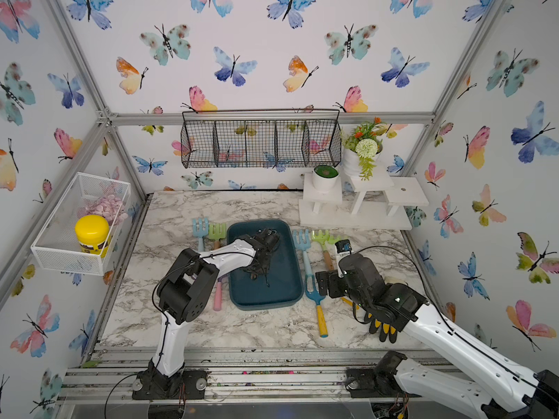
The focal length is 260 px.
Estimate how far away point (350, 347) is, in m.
0.82
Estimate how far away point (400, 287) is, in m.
0.54
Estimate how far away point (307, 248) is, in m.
1.05
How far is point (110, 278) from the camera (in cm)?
101.8
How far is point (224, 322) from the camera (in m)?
0.87
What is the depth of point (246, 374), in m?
0.78
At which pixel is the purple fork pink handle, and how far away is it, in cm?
(217, 295), 91.2 cm
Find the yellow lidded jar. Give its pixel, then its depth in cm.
(92, 230), 63.8 cm
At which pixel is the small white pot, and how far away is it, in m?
(324, 178), 0.963 m
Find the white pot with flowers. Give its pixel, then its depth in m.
(362, 143), 0.836 m
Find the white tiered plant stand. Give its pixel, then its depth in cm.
(376, 201), 122.1 cm
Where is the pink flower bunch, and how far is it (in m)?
(111, 207), 0.705 m
